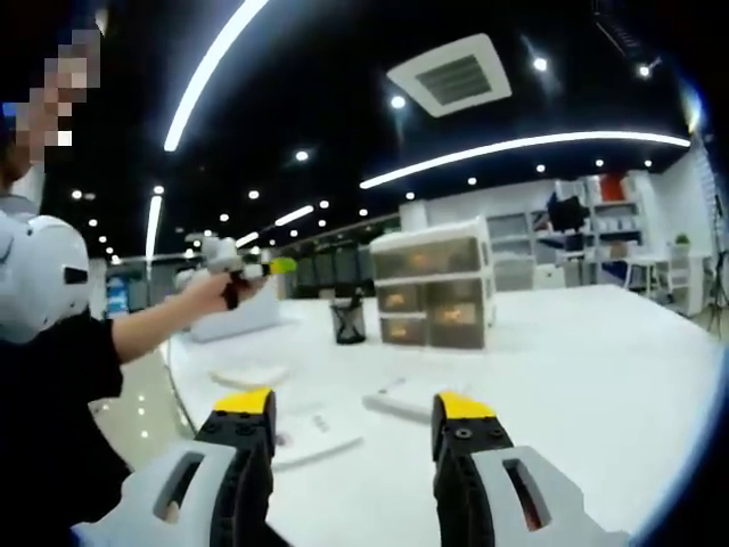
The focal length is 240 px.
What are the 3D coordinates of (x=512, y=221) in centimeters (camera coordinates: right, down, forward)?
(325.4, -126.4, 421.1)

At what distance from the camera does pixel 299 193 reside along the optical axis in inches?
178.96

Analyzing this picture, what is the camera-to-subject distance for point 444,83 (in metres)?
1.49

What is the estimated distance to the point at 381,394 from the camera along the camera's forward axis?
28.1 centimetres

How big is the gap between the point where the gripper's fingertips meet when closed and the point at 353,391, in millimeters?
222

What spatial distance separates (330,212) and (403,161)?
257.6 centimetres

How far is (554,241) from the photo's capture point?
11.585 feet

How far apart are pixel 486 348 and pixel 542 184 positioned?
18.180 feet

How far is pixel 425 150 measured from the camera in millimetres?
3365

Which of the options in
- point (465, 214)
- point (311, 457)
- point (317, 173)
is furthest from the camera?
point (465, 214)

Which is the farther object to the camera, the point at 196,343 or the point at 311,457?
the point at 196,343

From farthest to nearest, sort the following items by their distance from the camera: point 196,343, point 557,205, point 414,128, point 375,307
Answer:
point 414,128 > point 557,205 > point 375,307 > point 196,343

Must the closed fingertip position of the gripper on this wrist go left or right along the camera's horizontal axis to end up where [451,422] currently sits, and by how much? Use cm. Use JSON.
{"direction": "right", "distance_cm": 2.5}

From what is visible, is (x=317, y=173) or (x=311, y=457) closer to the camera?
(x=311, y=457)

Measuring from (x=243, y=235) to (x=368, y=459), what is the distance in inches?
250.41

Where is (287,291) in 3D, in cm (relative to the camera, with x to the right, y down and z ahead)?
(-188.0, 25.6, 634.1)

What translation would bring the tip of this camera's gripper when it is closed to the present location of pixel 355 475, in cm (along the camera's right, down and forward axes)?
(-1.2, 11.0, 2.9)

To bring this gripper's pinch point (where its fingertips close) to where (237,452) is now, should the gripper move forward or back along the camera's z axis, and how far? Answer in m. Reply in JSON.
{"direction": "back", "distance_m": 0.072}

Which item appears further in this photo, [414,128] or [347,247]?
[347,247]

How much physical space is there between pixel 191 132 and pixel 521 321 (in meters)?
3.59

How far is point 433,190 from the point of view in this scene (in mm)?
5147

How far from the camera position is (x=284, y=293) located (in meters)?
6.33

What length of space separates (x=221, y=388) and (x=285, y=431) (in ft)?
0.70

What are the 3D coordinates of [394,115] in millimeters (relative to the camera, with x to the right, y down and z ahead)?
(475, -2103, 2508)

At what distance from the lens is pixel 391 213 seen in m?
5.57

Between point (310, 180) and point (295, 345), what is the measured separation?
13.489 ft

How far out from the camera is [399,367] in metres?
0.39
